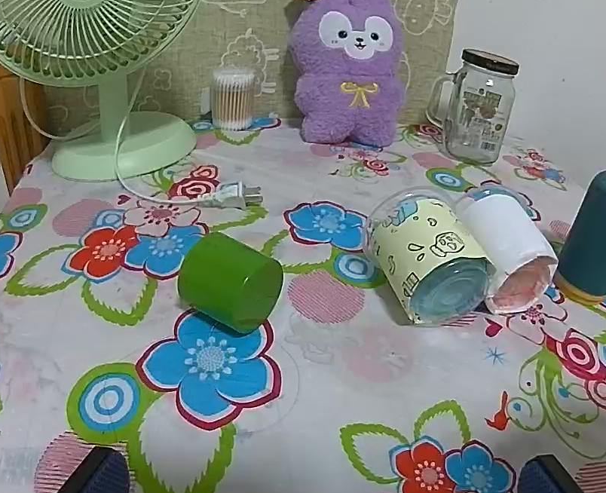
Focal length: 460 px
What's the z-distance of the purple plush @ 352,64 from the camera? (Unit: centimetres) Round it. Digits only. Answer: 51
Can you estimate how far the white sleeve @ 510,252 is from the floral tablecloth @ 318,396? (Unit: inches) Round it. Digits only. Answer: 6
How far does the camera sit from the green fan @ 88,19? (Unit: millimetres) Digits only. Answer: 330
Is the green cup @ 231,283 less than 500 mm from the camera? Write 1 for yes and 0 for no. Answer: 1
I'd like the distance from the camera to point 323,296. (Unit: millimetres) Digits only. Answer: 323
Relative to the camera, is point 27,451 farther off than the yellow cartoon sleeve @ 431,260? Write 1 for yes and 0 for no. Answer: 0
